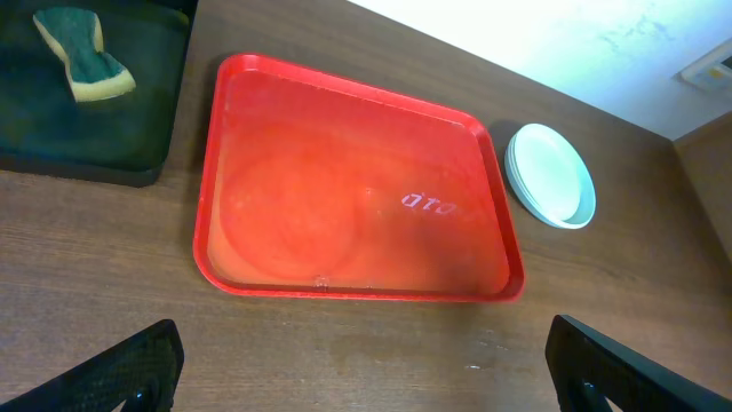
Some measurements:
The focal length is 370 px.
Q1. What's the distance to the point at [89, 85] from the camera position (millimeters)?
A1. 348 mm

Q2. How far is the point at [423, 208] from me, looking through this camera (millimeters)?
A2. 490 mm

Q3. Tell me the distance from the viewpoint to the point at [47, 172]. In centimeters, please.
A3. 31.8 cm

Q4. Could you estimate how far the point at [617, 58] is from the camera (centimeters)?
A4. 73.3 cm

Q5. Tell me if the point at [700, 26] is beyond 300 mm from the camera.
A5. yes

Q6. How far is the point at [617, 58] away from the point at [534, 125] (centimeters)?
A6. 28.1 cm

